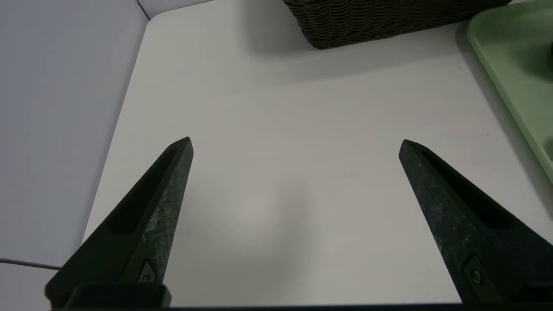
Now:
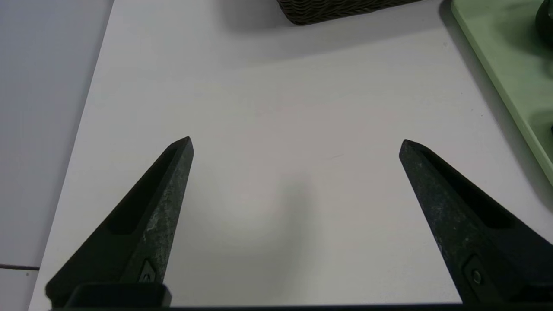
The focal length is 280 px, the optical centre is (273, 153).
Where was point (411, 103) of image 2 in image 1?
[428, 125]
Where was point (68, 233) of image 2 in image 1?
hidden
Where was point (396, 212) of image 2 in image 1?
[413, 231]
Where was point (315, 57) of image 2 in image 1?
[335, 79]
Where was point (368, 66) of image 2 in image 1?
[386, 89]
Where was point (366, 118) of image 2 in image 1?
[384, 138]
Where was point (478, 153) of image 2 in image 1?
[495, 175]
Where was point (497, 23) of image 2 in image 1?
[513, 51]
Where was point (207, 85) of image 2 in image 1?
[231, 103]
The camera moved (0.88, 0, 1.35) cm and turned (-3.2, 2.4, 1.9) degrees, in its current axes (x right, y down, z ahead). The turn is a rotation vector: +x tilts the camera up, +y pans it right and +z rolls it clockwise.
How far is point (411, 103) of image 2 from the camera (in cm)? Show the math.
Match in image 1: (428, 125)
Lens distortion: small
Corrected for the turn = (428, 125) rotated by (3.2, -2.4, -1.9) degrees = (413, 105)
Shift in x = 413 - 411 = 2 px, too small to triangulate
Depth ≈ 25.7 cm
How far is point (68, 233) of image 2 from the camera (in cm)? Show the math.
Match in image 1: hidden, so can't triangulate
Depth ≈ 26.2 cm
